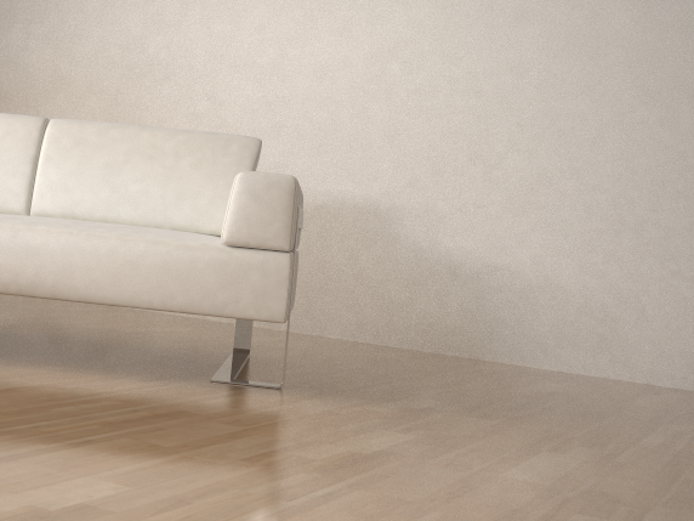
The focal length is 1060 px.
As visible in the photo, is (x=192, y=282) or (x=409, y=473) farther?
(x=192, y=282)

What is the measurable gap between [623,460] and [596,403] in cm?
97

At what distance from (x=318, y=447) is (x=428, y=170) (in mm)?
2481

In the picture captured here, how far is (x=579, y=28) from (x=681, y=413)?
164cm

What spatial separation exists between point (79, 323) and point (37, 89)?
1.80 m

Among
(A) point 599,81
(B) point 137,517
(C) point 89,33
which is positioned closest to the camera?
(B) point 137,517

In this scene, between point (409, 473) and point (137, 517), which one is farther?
point (409, 473)

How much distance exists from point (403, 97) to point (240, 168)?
134cm

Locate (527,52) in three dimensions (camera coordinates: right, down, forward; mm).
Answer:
(738, -853, 4380)

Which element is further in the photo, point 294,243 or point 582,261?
point 582,261

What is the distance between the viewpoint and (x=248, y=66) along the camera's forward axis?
16.1 feet

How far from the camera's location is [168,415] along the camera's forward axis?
2.36 m

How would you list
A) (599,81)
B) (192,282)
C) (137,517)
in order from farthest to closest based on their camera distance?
(599,81) → (192,282) → (137,517)

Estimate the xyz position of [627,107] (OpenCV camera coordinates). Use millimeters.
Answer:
(1088, -600, 4219)

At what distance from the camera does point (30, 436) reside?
6.51 feet

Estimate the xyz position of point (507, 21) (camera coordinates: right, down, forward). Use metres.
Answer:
(0.67, -0.99, 4.41)

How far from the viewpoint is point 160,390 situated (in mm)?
2708

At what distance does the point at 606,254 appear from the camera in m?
4.25

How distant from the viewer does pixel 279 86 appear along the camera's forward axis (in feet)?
15.9

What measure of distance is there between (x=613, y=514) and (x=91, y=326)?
261cm

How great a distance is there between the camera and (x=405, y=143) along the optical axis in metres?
4.58

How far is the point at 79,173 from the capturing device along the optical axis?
3.42 meters

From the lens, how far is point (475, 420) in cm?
280
